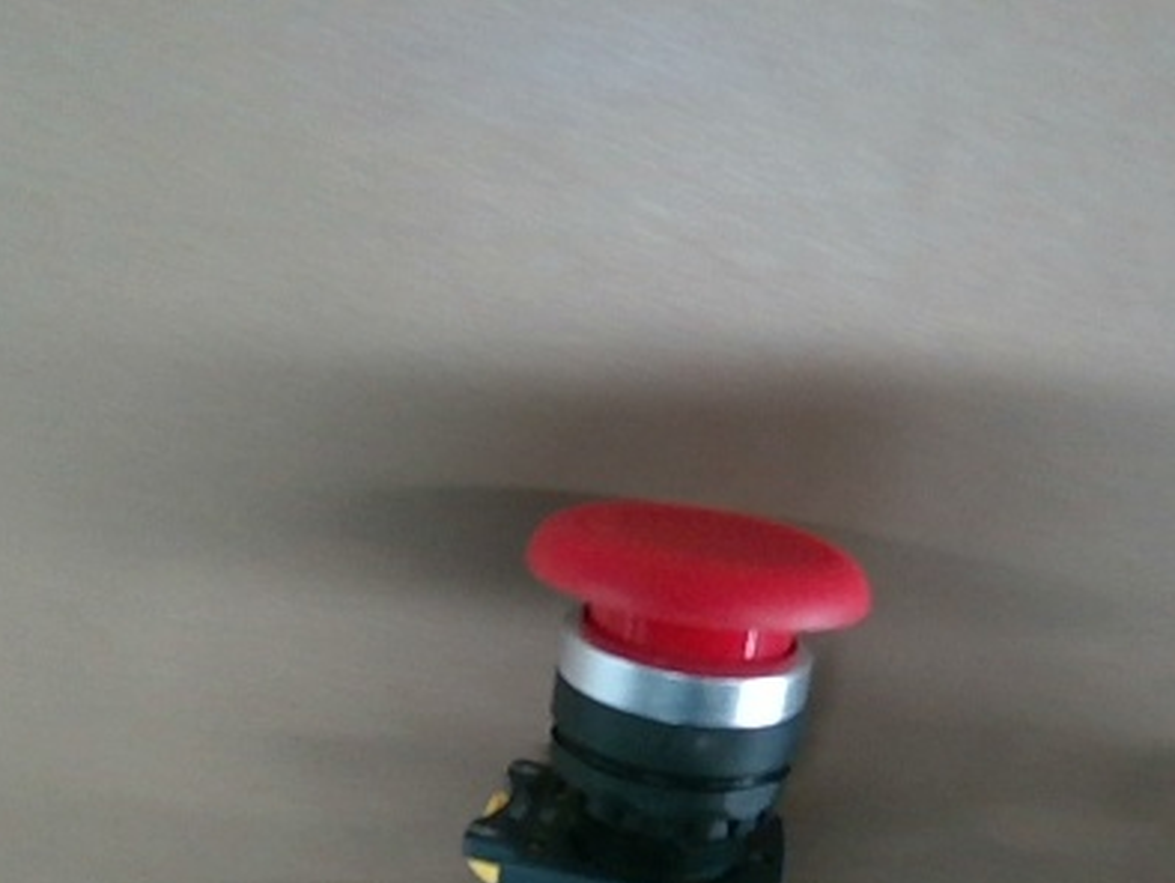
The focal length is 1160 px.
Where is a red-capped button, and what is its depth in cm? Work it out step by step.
Location: (690, 586)
Edge pixels: (529, 559), (861, 619)
Apparent size = √((861 - 529)² + (619 - 559)²) = 337 px
Real size ≈ 3.9 cm
Distance from the camera = focal length · real size / apparent size = 1160 · 3.9 / 337 = 13.4 cm
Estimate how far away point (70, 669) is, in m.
0.17
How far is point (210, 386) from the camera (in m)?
0.15
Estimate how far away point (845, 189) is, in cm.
14.5
